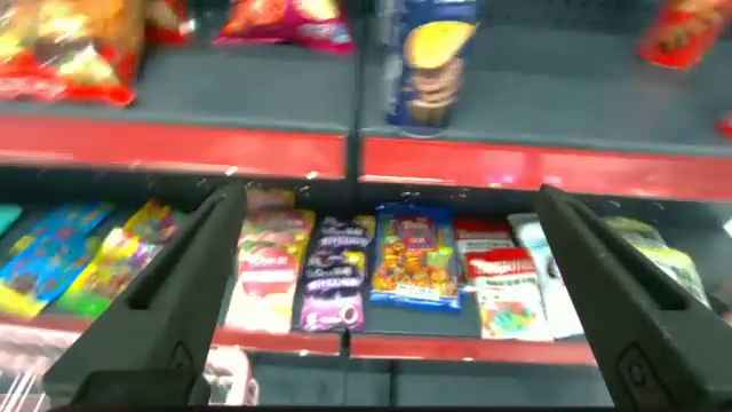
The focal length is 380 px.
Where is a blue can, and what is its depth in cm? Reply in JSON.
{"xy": [432, 23], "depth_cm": 27.7}
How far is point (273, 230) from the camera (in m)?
0.720
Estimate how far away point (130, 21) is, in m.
0.391
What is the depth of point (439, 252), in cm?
71.9
